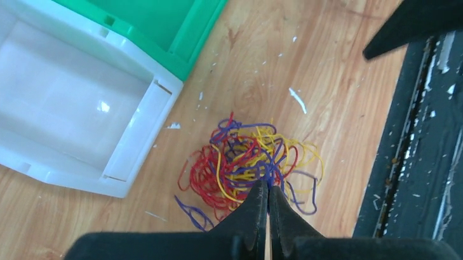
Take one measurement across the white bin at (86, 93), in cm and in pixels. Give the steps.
True size ≈ 11.9 cm
Edge pixels: (24, 173), (98, 24)
Size in pixels = √((98 − 24)² + (173 − 24)²) = 166 px
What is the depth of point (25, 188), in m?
0.26
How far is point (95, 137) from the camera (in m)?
0.27
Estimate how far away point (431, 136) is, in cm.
34.1
